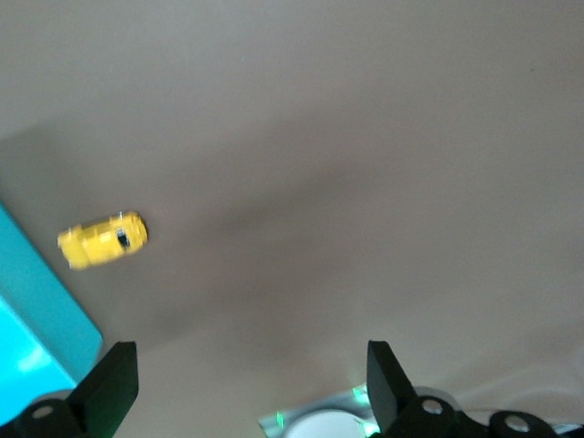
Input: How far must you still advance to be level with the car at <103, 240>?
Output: ~30.1 centimeters
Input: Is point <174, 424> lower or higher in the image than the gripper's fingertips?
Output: lower
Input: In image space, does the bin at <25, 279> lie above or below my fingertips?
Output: above
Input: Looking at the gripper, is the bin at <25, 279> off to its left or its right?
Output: left
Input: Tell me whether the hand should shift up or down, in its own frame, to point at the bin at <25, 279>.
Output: down
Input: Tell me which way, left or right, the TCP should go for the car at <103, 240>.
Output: left
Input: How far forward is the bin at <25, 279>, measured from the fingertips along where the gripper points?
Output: ~28.0 centimeters
